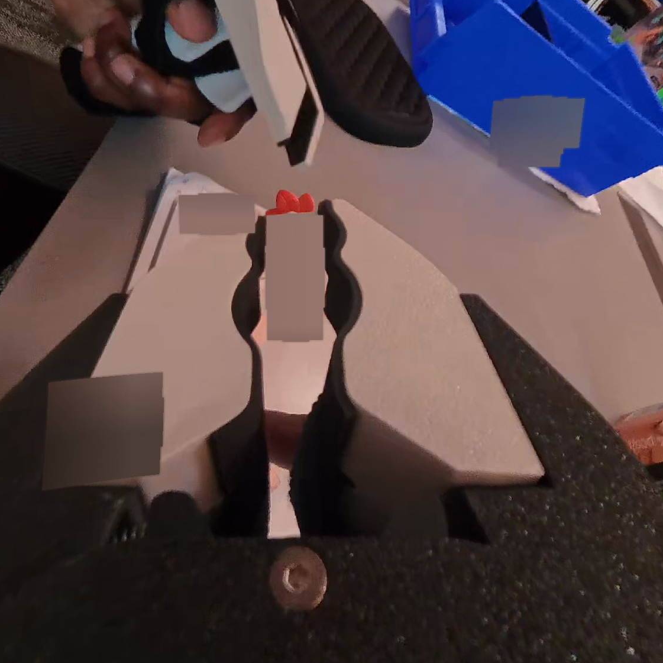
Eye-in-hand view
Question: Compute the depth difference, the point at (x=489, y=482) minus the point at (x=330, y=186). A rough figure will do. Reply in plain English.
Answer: Something like -24 cm.

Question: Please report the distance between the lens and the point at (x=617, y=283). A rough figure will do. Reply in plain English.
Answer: I'd say 51 cm.

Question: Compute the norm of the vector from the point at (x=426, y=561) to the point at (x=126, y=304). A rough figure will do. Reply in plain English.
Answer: My estimate is 7 cm.

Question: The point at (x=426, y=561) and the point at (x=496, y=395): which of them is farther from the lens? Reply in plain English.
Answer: The point at (x=496, y=395), I'd say.

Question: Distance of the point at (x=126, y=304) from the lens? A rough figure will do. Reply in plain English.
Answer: Around 9 cm.

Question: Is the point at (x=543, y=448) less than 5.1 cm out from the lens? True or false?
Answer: False

